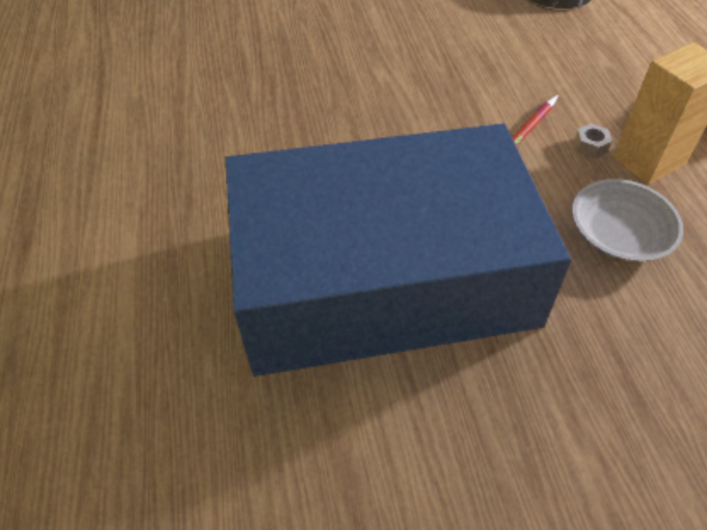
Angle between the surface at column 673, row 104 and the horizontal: 90°
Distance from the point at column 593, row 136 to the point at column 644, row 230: 0.105 m
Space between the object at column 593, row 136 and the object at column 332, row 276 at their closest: 0.095 m
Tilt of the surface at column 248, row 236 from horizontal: 0°
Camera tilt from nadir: 37°
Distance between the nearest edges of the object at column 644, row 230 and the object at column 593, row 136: 0.041 m
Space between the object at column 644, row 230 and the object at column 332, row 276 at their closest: 0.046 m
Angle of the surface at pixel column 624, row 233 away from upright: 90°
